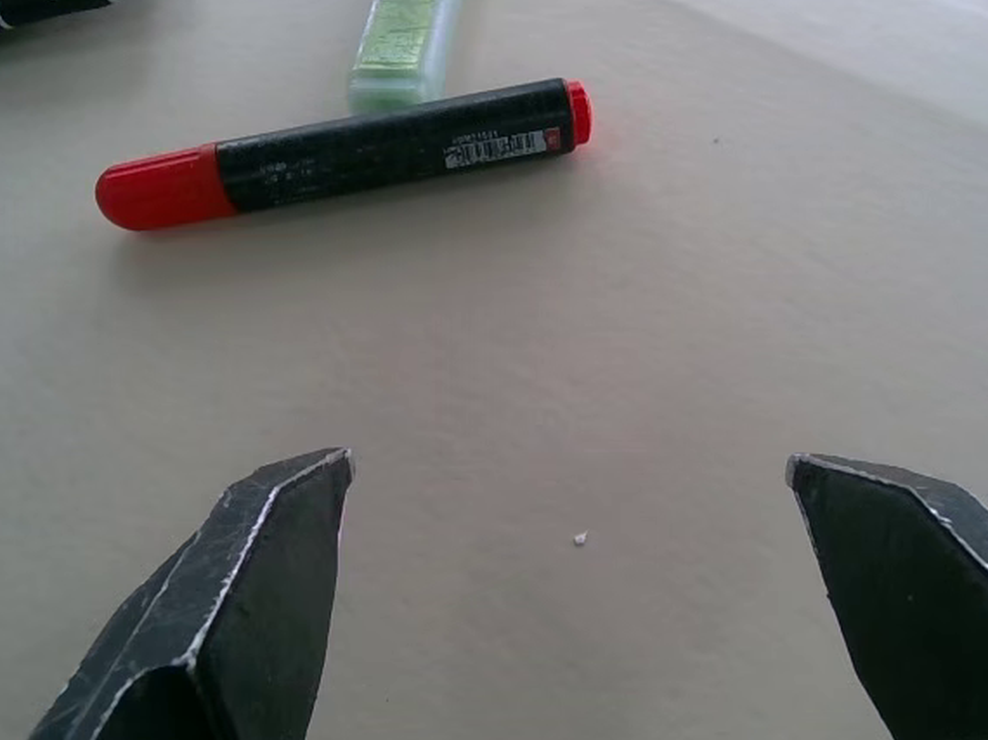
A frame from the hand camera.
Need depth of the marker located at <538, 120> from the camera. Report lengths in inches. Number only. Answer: 7.1
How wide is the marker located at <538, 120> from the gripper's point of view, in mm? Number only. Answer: 18
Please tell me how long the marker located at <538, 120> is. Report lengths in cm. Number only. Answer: 13.2
